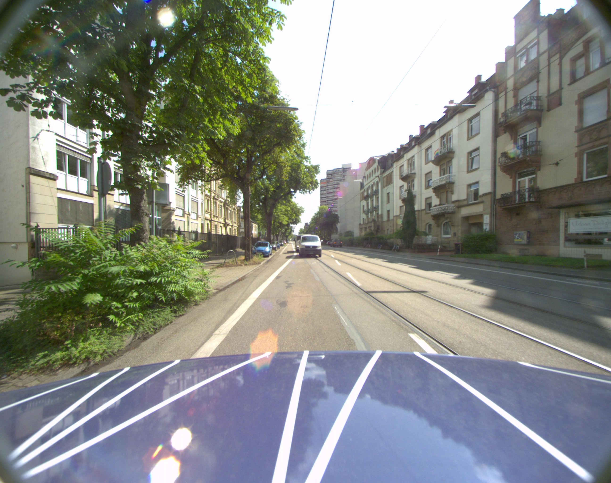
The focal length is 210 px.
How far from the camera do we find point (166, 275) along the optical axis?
4.05 meters

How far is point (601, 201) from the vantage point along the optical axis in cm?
1322

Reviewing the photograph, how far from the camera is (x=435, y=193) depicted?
28.7 meters

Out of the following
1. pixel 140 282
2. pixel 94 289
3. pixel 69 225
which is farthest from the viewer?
pixel 69 225

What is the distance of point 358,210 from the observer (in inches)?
2591

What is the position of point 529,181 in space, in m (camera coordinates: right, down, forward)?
(20.78, -5.78, 20.01)

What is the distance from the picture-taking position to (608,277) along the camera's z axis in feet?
29.9

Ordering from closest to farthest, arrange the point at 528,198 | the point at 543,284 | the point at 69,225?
the point at 543,284, the point at 69,225, the point at 528,198

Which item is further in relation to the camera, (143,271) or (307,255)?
(307,255)

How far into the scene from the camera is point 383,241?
125 feet

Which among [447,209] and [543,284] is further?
[447,209]

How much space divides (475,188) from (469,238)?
810 cm

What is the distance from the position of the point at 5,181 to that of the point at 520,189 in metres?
35.3

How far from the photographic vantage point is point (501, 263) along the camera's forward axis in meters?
13.7

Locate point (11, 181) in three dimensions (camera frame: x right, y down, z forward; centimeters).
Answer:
(-1563, -329, 1138)

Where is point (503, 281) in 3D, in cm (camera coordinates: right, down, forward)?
(780, 150, 849)

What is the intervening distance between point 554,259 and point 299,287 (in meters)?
17.2

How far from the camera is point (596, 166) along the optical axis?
15.0 m

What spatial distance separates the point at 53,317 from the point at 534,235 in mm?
25673

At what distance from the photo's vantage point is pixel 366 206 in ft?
177

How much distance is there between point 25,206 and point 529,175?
36149 millimetres

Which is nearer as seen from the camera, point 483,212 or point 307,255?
point 307,255

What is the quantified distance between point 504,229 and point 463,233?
4568mm
